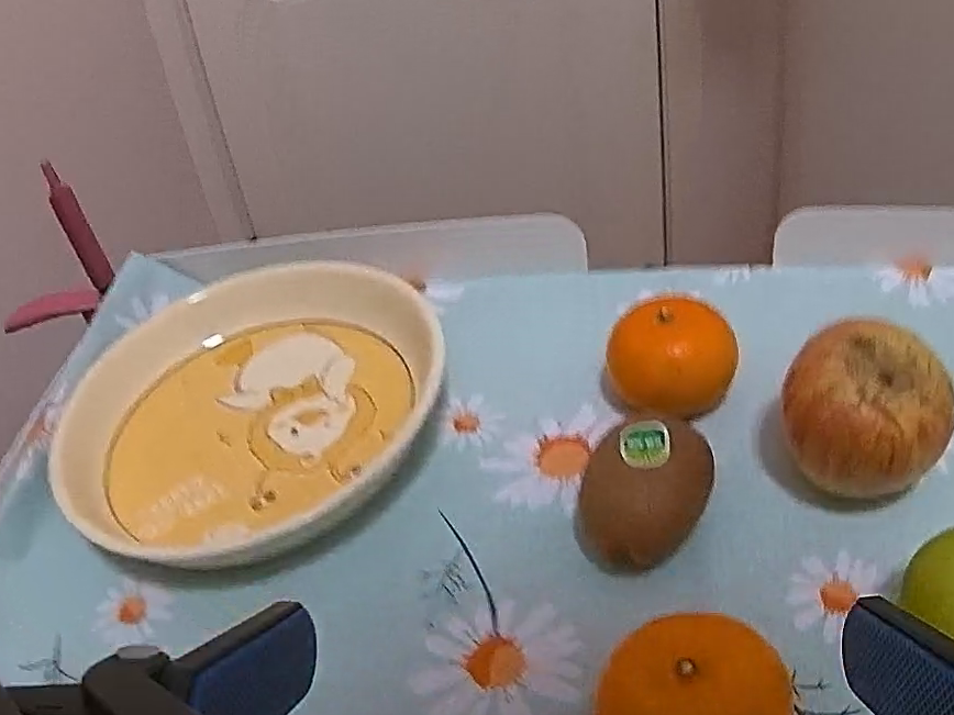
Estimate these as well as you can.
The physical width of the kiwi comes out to 4.7 cm.
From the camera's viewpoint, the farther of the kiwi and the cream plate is the cream plate.
